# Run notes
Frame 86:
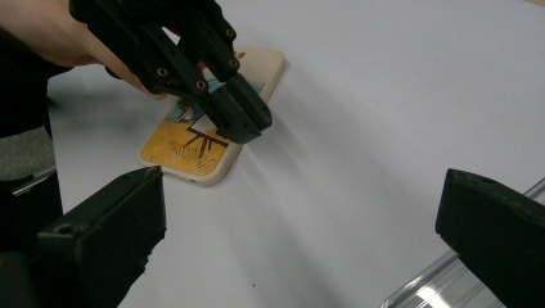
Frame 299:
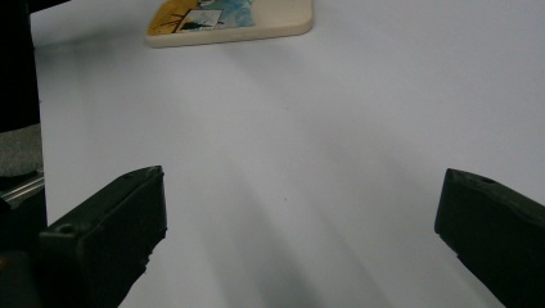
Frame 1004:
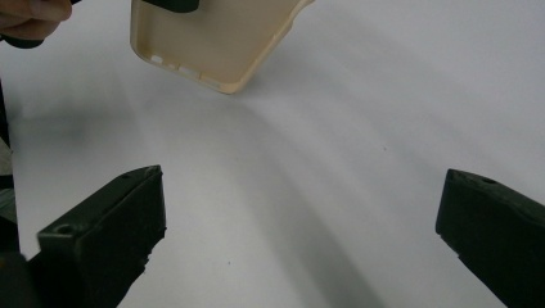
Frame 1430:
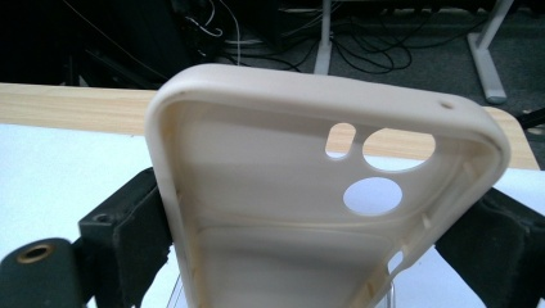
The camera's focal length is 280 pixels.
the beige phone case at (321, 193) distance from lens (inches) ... 3.1
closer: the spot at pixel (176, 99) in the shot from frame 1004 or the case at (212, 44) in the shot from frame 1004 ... case at (212, 44) in the shot from frame 1004
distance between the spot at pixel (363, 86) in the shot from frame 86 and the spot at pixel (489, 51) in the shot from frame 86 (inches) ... 5.0
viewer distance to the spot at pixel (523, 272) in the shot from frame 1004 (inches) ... 2.4
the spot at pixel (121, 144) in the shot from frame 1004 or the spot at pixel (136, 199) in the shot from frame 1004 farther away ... spot at pixel (121, 144) in the shot from frame 1004
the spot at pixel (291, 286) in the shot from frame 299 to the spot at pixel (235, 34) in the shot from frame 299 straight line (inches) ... 8.8
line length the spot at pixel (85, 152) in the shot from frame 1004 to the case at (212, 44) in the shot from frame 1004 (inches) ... 6.4
